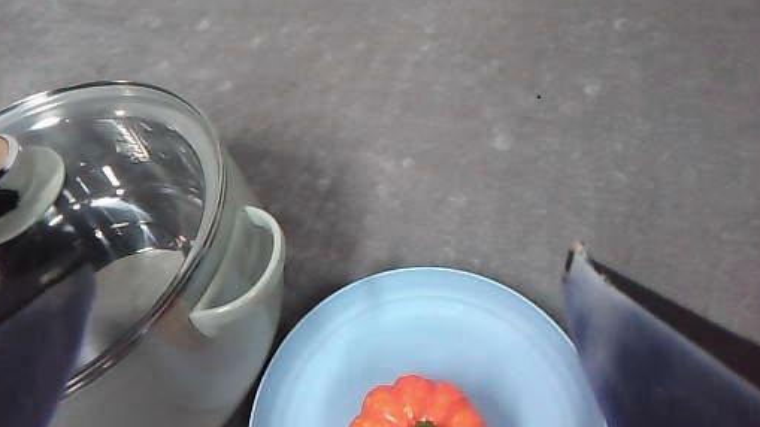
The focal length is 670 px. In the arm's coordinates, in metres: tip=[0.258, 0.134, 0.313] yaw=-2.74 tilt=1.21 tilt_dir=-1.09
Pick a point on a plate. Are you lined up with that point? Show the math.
Plate: pixel (499, 336)
Going straight down, the gripper lands: below the picture
Offset right in the picture: about 0.051 m
Offset up in the picture: about 0.143 m
Picture right, in the arm's axes = (cos(yaw), sin(yaw)) = (cos(-2.74), sin(-2.74)) = (-0.920, -0.391)
Picture up, in the arm's axes = (-sin(yaw), cos(yaw)) = (0.391, -0.920)
Move = offset right * picture right + offset up * picture up = 0.051 * (-0.920, -0.391) + 0.143 * (0.391, -0.920) = (0.009, -0.152) m
Target = tip + move = (0.258, 0.134) + (0.009, -0.152) = (0.267, -0.018) m
Length of the move = sqrt(0.009^2 + (-0.152)^2) = 0.152 m
Lined up (within 0.02 m)? 0.152 >= 0.02, so no
